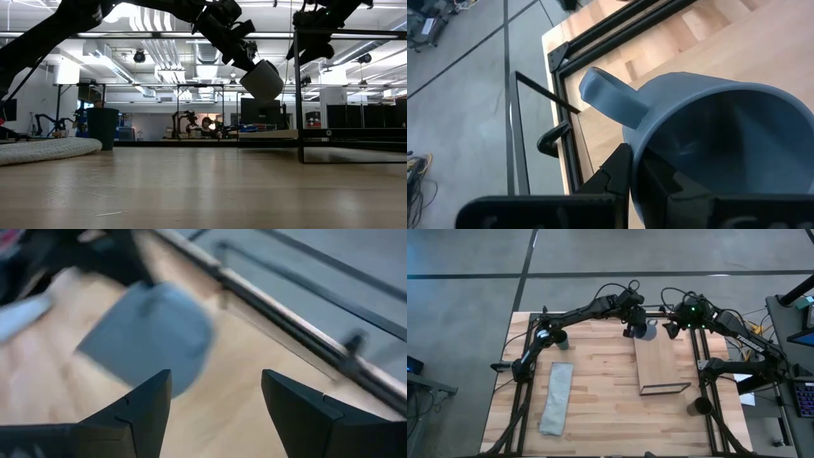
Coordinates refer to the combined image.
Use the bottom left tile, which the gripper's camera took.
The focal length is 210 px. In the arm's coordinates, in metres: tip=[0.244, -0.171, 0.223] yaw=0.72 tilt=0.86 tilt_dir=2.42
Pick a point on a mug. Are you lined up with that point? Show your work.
Mug: at (151, 338)
Going straight down, the gripper lands at: (231, 422)
Offset right in the picture ≈ -0.052 m
Offset up in the picture ≈ 0.039 m
Picture right, in the arm's axes = (cos(yaw), sin(yaw)) = (cos(0.72), sin(0.72)) = (0.752, 0.659)
Picture up, in the arm's axes = (-sin(yaw), cos(yaw)) = (-0.659, 0.752)
Move = offset right × picture right + offset up × picture up = -0.052 × (0.752, 0.659) + 0.039 × (-0.659, 0.752) = (-0.065, -0.005) m
Target = tip + move = (0.244, -0.171) + (-0.065, -0.005) = (0.179, -0.176) m
Length of the move = √((-0.065)² + (-0.005)²) = 0.065 m
Lined up (within 0.02 m)? 0.065 ≥ 0.02, so no
